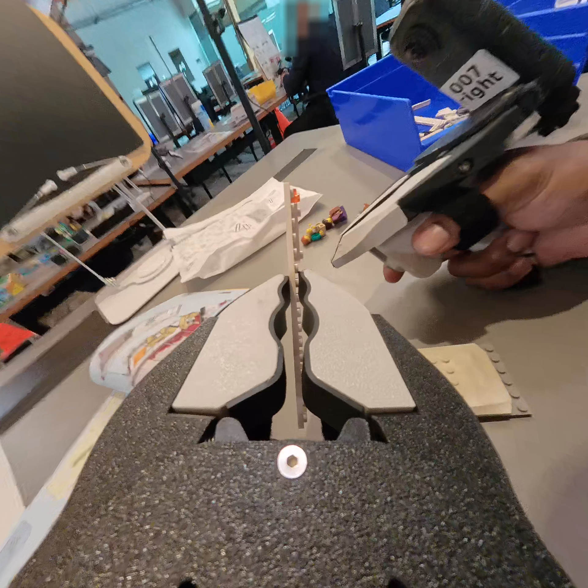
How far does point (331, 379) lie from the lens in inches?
2.78

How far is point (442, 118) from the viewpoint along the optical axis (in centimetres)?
43.4

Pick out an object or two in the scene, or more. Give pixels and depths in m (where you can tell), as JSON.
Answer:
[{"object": "white paper bag", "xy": [229, 235]}, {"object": "thin pale grey studded plate", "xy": [291, 235], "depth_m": 0.129}, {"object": "tan studded plate", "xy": [471, 382], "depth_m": 0.164}, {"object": "blue bin", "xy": [382, 121], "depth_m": 0.354}]

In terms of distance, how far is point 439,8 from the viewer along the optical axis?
0.448 ft

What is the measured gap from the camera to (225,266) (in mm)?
370

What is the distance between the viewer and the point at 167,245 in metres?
0.509

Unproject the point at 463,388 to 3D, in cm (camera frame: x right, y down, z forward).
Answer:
(11.0, 6.2, 16.1)

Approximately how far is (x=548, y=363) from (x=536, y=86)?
0.536 ft

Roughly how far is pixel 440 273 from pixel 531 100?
0.134m

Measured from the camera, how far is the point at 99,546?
0.129 feet

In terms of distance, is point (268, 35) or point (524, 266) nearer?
point (524, 266)

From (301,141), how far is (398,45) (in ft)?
1.831

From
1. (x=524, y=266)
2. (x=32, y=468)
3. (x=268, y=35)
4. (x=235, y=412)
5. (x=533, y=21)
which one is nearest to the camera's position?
(x=235, y=412)

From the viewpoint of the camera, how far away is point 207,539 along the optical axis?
0.040 m

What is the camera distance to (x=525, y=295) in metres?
0.195

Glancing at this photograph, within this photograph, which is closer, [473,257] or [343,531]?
[343,531]

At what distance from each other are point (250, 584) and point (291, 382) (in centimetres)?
18.7

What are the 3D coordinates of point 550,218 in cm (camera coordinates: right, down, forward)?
(15.1, -4.5, 14.5)
